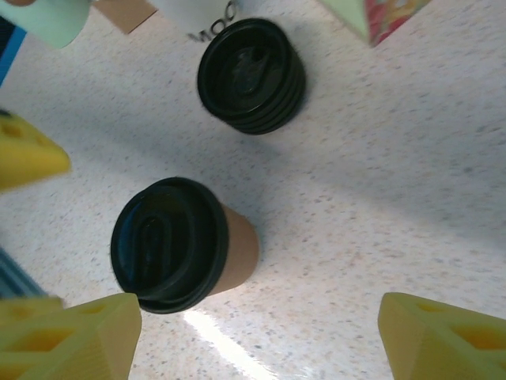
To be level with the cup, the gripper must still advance 85 millimeters.
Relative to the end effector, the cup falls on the left.
